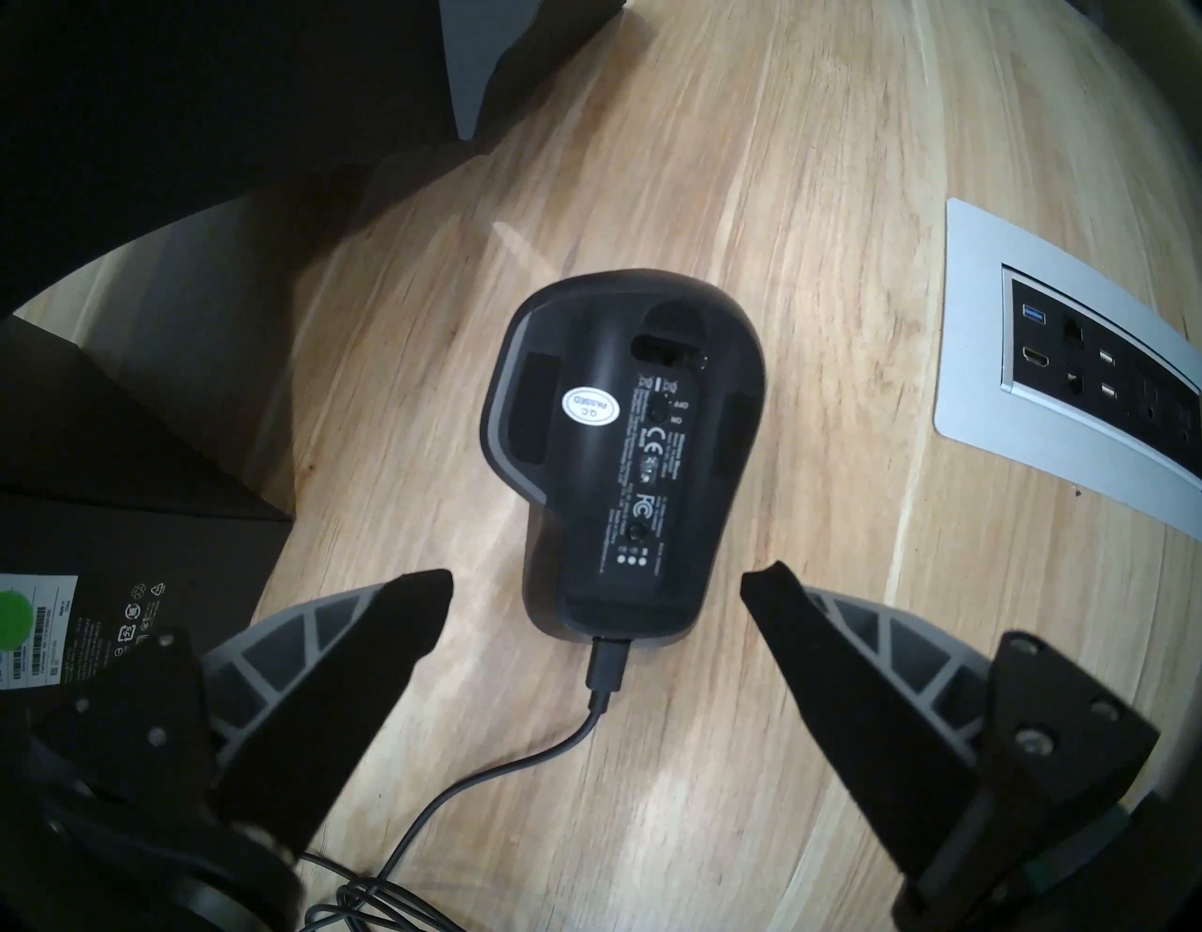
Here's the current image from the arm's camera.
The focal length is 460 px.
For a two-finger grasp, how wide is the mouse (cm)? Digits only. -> 7.8
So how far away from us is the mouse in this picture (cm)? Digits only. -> 12.8
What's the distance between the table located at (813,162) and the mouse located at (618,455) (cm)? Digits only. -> 17.6
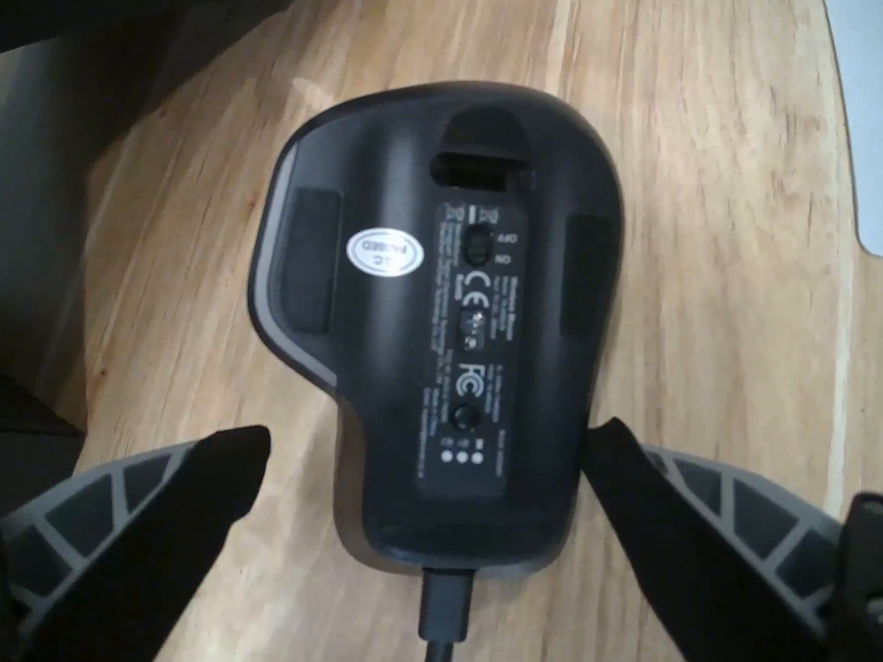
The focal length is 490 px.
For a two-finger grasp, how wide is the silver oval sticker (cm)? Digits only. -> 1.0
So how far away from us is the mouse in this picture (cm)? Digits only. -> 10.1
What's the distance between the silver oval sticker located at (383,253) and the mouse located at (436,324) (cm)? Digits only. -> 1.9
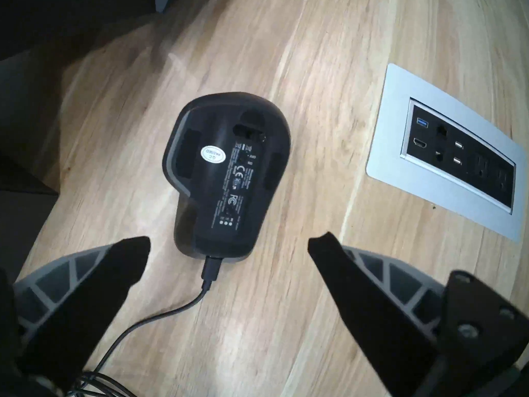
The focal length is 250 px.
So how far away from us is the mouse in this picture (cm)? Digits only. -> 15.8
